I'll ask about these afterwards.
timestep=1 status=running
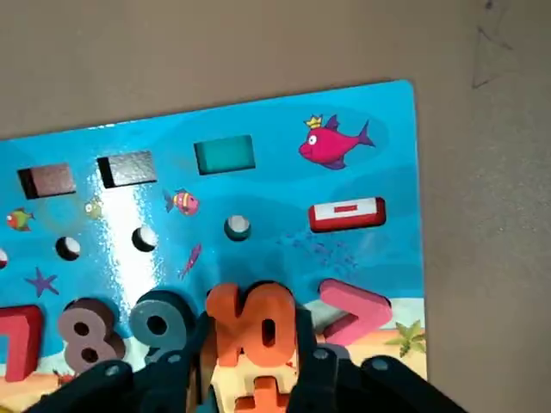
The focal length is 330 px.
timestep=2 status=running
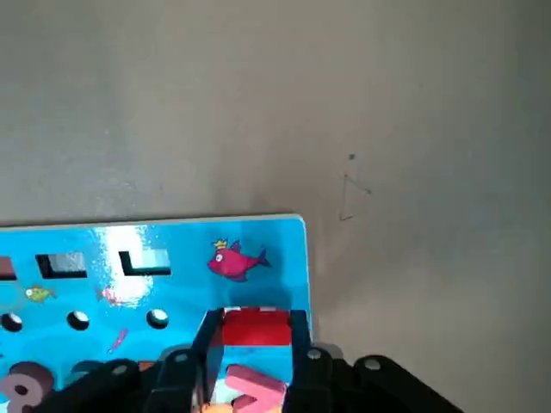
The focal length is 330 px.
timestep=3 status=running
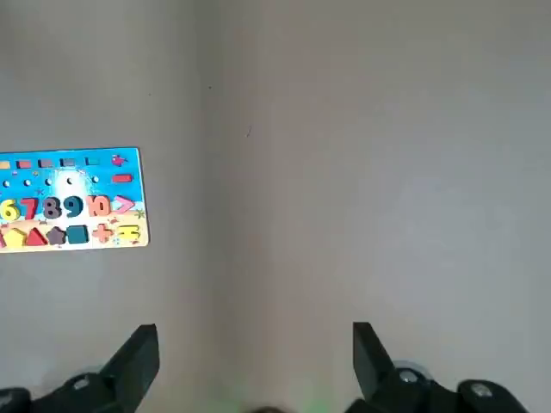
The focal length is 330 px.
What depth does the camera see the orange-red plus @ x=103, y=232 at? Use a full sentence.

Along the camera's viewing axis, the orange-red plus @ x=103, y=232 is 23.8 inches out.

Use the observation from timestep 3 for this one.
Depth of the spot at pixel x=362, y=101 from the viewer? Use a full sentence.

The spot at pixel x=362, y=101 has a depth from the camera of 22.5 inches.

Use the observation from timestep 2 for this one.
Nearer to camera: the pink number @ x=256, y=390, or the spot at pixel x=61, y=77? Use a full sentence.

For the pink number @ x=256, y=390 versus the spot at pixel x=61, y=77, closer to the camera is the spot at pixel x=61, y=77.

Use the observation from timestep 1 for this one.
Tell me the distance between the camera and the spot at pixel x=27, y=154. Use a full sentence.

The range from the camera to the spot at pixel x=27, y=154 is 6.0 inches.

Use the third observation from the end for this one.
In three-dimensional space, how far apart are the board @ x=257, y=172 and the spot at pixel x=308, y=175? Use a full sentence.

From the board @ x=257, y=172 to the spot at pixel x=308, y=175 it is 0.9 inches.

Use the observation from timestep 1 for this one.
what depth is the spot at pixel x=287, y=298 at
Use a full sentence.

In camera coordinates, the spot at pixel x=287, y=298 has a depth of 5.8 inches.

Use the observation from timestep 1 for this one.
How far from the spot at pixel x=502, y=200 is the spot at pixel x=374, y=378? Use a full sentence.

As the crow flies, the spot at pixel x=374, y=378 to the spot at pixel x=502, y=200 is 4.1 inches.

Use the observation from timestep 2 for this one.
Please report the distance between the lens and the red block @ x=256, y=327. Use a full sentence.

The camera is separated from the red block @ x=256, y=327 by 5.9 inches.

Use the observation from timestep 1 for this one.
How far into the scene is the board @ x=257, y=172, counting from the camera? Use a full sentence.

Along the camera's viewing axis, the board @ x=257, y=172 is 5.8 inches out.

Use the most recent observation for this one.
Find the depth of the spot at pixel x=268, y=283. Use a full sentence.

From where the picture was taken, the spot at pixel x=268, y=283 is about 24.7 inches away.

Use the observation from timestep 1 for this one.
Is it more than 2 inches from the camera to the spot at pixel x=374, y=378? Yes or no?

Yes.

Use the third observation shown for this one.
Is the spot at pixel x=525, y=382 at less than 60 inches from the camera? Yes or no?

Yes.

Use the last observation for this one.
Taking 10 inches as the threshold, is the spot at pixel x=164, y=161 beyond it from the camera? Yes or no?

Yes.

